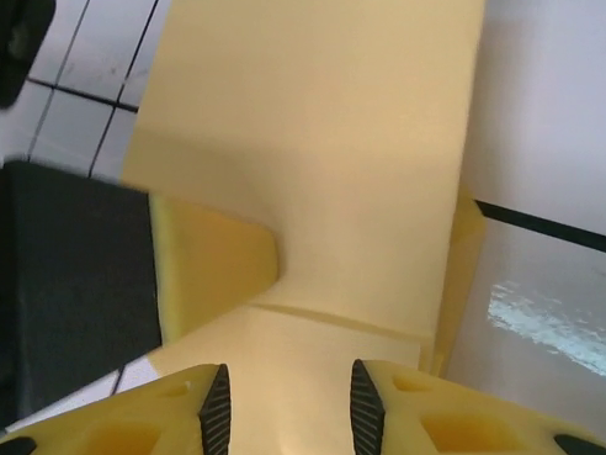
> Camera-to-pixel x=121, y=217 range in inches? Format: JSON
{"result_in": 4.3}
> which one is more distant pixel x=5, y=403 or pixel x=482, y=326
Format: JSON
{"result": "pixel x=482, y=326"}
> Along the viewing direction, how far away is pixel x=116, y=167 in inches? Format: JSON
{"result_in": 10.5}
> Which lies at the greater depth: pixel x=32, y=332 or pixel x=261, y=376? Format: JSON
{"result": "pixel x=261, y=376"}
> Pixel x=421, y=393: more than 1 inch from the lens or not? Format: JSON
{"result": true}
